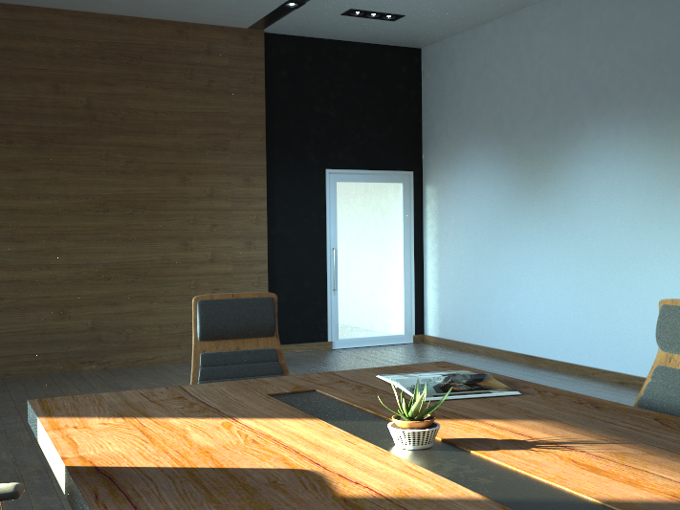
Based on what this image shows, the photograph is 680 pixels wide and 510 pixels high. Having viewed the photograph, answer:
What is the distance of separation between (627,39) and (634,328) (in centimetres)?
257

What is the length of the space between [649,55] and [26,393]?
20.4ft

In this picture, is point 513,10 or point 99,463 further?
point 513,10

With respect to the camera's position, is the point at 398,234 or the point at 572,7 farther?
the point at 398,234

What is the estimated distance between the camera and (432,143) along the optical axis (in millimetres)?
10463

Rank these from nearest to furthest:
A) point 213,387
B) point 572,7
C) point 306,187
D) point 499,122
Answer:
point 213,387, point 572,7, point 499,122, point 306,187

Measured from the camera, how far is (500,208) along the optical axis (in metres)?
9.22

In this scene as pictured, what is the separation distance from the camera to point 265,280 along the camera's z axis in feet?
31.9

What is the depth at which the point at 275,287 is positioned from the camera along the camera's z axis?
9.89 m

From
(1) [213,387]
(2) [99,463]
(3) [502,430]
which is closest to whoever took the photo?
(2) [99,463]

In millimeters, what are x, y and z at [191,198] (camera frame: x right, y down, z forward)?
(-1623, -619, 9348)

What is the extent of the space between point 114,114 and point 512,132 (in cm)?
421

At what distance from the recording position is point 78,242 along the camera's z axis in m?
8.85

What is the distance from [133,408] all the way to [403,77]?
8233 millimetres

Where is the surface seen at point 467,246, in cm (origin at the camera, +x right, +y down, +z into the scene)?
(148, -10, 983)

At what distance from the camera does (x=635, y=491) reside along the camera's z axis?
1892mm

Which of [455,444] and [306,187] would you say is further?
[306,187]

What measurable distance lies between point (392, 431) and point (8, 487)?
1099 mm

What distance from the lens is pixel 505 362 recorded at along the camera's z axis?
8984mm

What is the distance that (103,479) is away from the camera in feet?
6.80

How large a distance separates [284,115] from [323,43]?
39.9 inches

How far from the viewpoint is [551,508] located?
1.80 metres

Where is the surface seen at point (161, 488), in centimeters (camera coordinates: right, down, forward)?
(-42, 55, 199)
